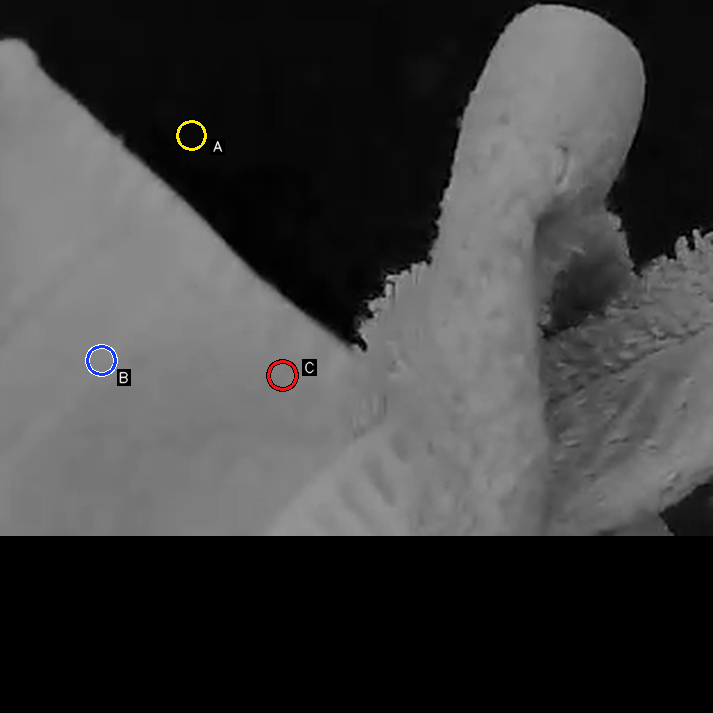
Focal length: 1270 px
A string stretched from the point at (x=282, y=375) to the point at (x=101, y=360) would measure 4.2 centimetres.
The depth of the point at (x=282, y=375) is 26.2 centimetres.
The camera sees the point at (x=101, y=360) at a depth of 27.1 centimetres.
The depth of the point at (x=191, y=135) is 31.0 centimetres.
